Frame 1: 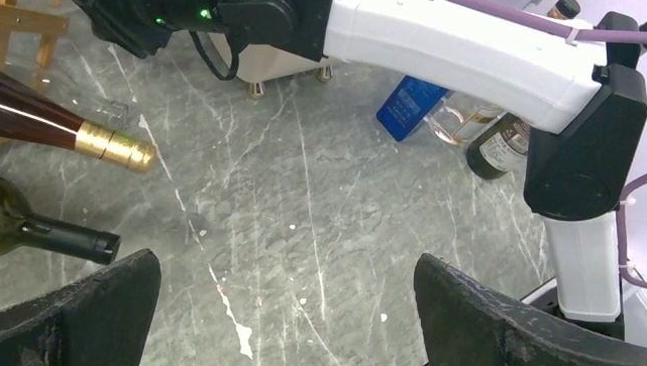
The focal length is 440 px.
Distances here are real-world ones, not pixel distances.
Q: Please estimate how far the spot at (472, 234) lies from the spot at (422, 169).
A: Going straight from the spot at (472, 234) to the spot at (422, 169) covers 124 millimeters.
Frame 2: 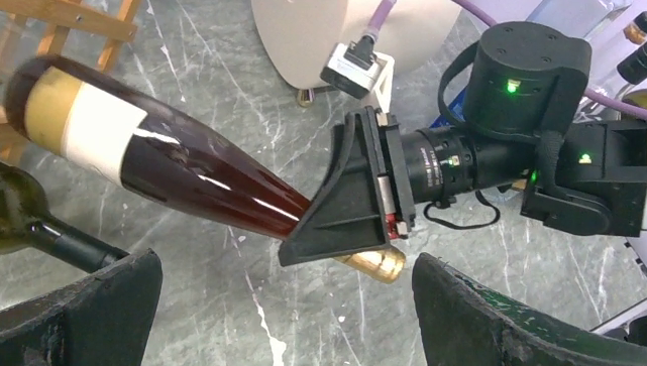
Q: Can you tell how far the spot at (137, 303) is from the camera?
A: In this image, the depth of the spot at (137, 303) is roughly 122 millimeters.
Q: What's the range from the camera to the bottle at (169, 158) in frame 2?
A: The distance between the lens and the bottle at (169, 158) in frame 2 is 310 millimeters.
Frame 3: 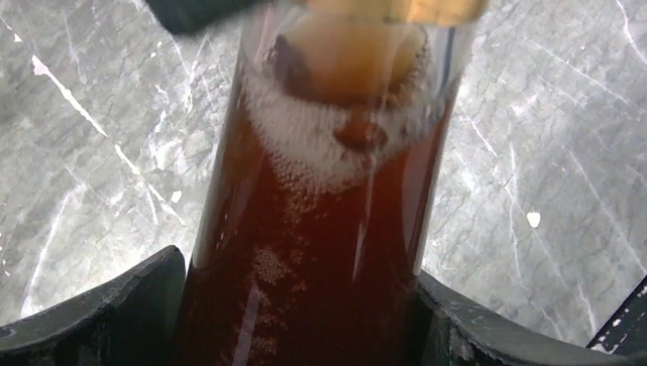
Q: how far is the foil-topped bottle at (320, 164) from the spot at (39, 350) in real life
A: The distance of the spot at (39, 350) from the foil-topped bottle at (320, 164) is about 64 millimeters.
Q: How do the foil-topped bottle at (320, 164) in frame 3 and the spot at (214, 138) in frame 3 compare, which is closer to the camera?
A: Of the foil-topped bottle at (320, 164) in frame 3 and the spot at (214, 138) in frame 3, the shallower in depth is the foil-topped bottle at (320, 164) in frame 3.
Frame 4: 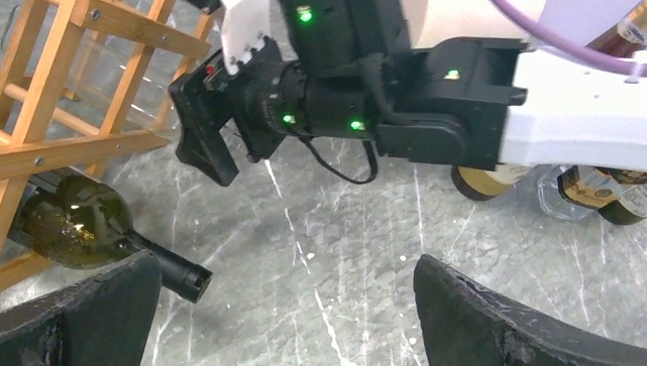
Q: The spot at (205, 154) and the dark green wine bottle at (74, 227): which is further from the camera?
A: For the spot at (205, 154) versus the dark green wine bottle at (74, 227), the deeper object is the spot at (205, 154).
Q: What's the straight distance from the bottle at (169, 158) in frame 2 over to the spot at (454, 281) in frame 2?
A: The bottle at (169, 158) in frame 2 and the spot at (454, 281) in frame 2 sit about 248 millimeters from each other.
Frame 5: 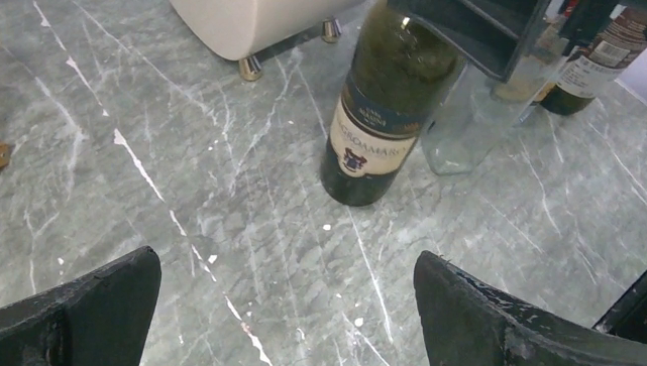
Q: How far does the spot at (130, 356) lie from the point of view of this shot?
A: From the viewpoint of this photo, the spot at (130, 356) is 118 millimeters away.
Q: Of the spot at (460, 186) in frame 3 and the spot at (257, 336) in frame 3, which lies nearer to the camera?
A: Measured from the camera, the closer of the spot at (460, 186) in frame 3 and the spot at (257, 336) in frame 3 is the spot at (257, 336) in frame 3.
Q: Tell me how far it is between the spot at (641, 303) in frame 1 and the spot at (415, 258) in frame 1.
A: The straight-line distance between the spot at (641, 303) in frame 1 and the spot at (415, 258) in frame 1 is 436 millimeters.
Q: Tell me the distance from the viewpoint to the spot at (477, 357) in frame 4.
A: The spot at (477, 357) in frame 4 has a depth from the camera of 96 millimeters.
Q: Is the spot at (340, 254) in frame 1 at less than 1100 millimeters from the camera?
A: yes
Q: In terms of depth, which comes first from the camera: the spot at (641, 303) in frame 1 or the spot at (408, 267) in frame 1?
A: Comparing the spot at (641, 303) in frame 1 and the spot at (408, 267) in frame 1, the smaller distance from the camera belongs to the spot at (408, 267) in frame 1.
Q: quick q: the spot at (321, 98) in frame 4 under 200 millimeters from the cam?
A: no
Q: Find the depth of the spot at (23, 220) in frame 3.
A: The spot at (23, 220) in frame 3 sits 296 millimeters from the camera.
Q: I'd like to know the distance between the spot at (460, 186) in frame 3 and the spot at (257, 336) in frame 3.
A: Straight-line distance, the spot at (460, 186) in frame 3 to the spot at (257, 336) in frame 3: 235 millimeters.
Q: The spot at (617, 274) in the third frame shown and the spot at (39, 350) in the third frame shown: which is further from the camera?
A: In terms of distance to the camera, between the spot at (617, 274) in the third frame shown and the spot at (39, 350) in the third frame shown the larger belongs to the spot at (617, 274) in the third frame shown.
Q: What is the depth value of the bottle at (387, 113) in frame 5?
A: By my estimate, the bottle at (387, 113) in frame 5 is 317 millimeters from the camera.
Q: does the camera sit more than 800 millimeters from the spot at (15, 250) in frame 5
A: no
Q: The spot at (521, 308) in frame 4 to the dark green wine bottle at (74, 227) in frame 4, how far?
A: Taking depth into account, the spot at (521, 308) in frame 4 and the dark green wine bottle at (74, 227) in frame 4 are 326 millimeters apart.
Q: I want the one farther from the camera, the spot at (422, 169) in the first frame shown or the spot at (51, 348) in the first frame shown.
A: Measured from the camera, the farther of the spot at (422, 169) in the first frame shown and the spot at (51, 348) in the first frame shown is the spot at (422, 169) in the first frame shown.
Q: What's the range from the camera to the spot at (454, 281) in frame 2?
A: The range from the camera to the spot at (454, 281) in frame 2 is 114 millimeters.
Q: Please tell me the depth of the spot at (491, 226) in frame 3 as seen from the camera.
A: The spot at (491, 226) in frame 3 appears at a camera distance of 293 millimeters.
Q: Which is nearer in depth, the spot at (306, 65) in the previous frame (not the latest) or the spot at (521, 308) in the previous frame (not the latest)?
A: Comparing how far the spot at (306, 65) in the previous frame (not the latest) and the spot at (521, 308) in the previous frame (not the latest) are from the camera, the nearer is the spot at (521, 308) in the previous frame (not the latest).
